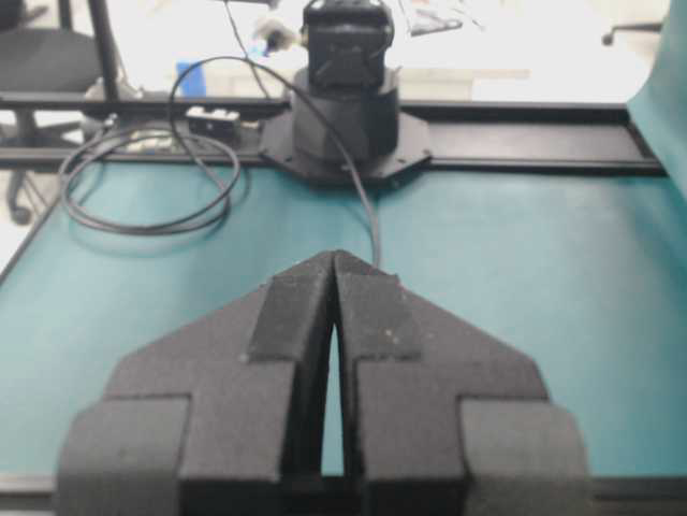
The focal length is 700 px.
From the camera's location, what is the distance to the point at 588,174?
588 millimetres

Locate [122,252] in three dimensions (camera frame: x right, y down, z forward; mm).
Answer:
(-154, -11, 496)

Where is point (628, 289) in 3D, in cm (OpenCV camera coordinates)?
(19.2, 1.4, 46.4)

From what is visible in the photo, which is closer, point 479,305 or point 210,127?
point 479,305

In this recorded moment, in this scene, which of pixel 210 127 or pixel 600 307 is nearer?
pixel 600 307

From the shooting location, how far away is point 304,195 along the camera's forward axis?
566 millimetres

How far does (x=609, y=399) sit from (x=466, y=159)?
266mm

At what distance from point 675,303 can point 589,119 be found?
26.3cm

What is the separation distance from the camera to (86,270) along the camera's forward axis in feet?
1.575

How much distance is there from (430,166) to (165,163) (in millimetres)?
226

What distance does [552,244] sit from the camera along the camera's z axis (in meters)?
0.504

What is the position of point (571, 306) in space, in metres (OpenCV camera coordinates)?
(0.149, 0.025, 0.448)

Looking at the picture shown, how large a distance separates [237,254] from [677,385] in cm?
29.4

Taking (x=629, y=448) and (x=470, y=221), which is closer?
(x=629, y=448)

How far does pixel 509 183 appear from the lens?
574 mm

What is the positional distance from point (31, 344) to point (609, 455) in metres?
0.333

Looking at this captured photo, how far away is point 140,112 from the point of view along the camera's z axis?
68.3 centimetres

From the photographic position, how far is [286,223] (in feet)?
1.749

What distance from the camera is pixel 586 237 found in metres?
0.513

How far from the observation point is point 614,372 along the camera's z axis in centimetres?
40.1

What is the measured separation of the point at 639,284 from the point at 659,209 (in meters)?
0.111
